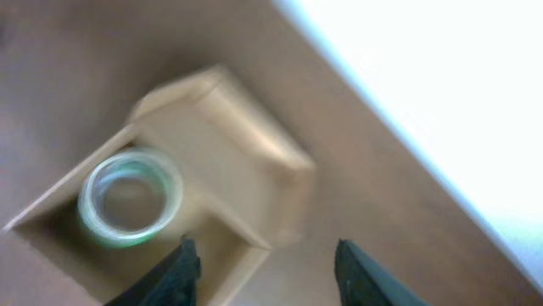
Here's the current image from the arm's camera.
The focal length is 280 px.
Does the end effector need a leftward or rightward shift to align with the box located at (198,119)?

The box is positioned to the gripper's left.

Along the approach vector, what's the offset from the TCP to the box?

Projected onto the approach axis, the distance from the fingertips to the box comes to 28.2 cm.

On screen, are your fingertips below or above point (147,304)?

In the camera image, the fingertips are above point (147,304).

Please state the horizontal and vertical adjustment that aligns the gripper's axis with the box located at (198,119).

In the gripper's frame, pointing the fingers straight at the box located at (198,119) calls for a shift of 9.6 cm left and 4.3 cm down.

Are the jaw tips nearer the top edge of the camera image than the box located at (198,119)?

No.

